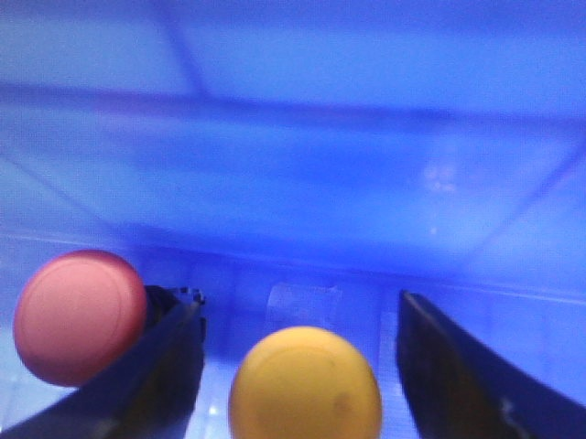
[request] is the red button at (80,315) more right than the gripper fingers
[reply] No.
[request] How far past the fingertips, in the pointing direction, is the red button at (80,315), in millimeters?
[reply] About 9 mm.
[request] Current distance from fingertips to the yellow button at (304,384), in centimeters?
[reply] About 1.3 cm.
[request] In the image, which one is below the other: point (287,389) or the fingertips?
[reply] Point (287,389).
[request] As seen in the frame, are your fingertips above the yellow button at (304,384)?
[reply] Yes.
